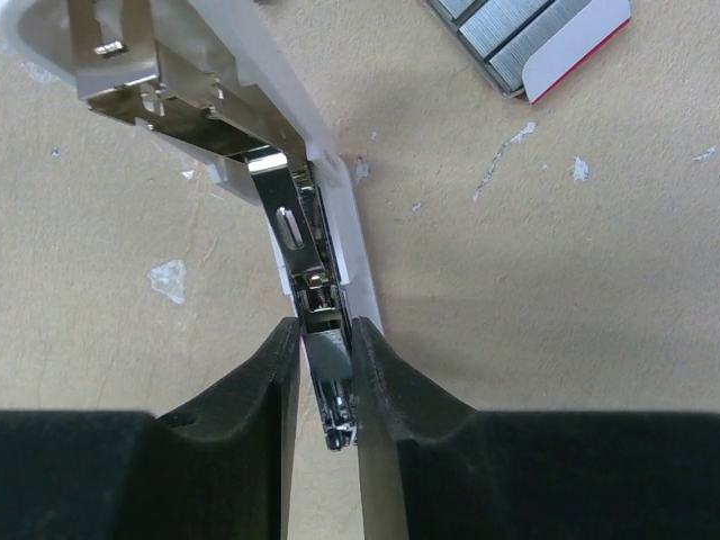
Operator: Compute the depth of the spot at pixel <417, 24> in camera coordinates. In millimeters, please. A rough figure will do.
Robot: Roughly 159 mm.
Operator: Taking depth into account, what's the distance between the spot at pixel <443, 288> and the spot at pixel <16, 368>? In millimeters, please. A rough figure will do.
Robot: Roughly 185 mm.
Operator: Say the depth of the spot at pixel <190, 249>. In millimeters, please. A rough figure will do.
Robot: Roughly 182 mm.
Operator: Based on this photo, what's the distance between the spot at pixel <154, 97> and the spot at pixel <190, 249>? In millimeters, please. A rough figure will do.
Robot: Roughly 120 mm.
Operator: Which is at a greater distance from the camera, the spot at pixel <259, 484> or the spot at pixel <443, 288>?
Robot: The spot at pixel <443, 288>.
Operator: What's the range from the camera to the spot at pixel <333, 431>? In millimeters, please. A rough figure will do.
Robot: Roughly 161 mm.
Operator: Compute the depth of the spot at pixel <16, 368> in camera coordinates. In millimeters, please. A rough figure will do.
Robot: Roughly 202 mm.
Operator: Let me know the depth of the spot at pixel <154, 97>. In millimeters, please. A rough figure will do.
Robot: Roughly 69 mm.
